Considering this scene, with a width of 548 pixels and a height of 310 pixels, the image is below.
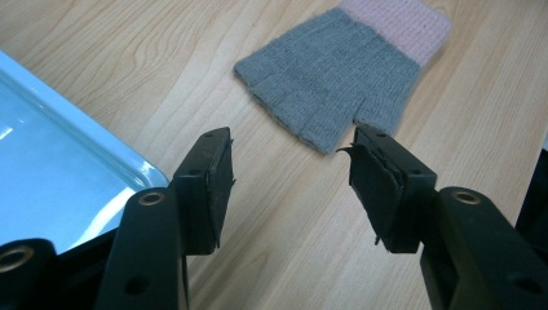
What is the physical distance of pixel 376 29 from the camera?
0.759 ft

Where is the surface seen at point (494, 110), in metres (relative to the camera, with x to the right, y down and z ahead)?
(0.171, -0.035, 0.216)

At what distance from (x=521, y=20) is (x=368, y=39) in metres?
0.154

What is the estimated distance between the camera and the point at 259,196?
0.573 ft

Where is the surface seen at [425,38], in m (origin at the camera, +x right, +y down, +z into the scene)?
(0.122, -0.094, 0.224)

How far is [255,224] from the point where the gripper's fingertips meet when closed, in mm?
78

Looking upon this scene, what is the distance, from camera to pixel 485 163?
19.9cm

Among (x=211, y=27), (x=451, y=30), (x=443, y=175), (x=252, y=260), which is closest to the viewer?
(x=252, y=260)

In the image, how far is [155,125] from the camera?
0.184 metres

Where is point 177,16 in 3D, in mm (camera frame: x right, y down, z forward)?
(-76, -109, 219)

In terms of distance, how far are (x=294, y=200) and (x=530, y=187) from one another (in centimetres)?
17.2

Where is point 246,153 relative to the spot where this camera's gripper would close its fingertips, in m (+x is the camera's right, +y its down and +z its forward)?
(-0.023, 0.003, 0.076)

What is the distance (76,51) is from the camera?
7.87 inches

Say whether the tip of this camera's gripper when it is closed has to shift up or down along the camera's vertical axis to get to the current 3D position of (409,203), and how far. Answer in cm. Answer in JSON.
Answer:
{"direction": "down", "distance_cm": 1.8}

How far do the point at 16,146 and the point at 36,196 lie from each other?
36 mm

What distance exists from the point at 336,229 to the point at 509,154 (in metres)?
0.145

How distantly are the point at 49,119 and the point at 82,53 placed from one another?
5.5cm

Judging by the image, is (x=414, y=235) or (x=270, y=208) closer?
(x=414, y=235)

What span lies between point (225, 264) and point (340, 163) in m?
0.096

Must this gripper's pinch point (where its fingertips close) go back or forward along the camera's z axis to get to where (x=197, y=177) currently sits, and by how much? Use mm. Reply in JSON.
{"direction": "back", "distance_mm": 30}

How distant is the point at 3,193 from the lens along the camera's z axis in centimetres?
16.0

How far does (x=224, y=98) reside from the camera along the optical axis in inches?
7.75

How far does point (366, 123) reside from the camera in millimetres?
199

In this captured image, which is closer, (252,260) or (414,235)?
(414,235)

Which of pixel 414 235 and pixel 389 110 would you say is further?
pixel 389 110

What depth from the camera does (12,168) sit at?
16.5 centimetres

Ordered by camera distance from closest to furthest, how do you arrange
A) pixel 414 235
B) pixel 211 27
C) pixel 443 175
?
1. pixel 414 235
2. pixel 443 175
3. pixel 211 27
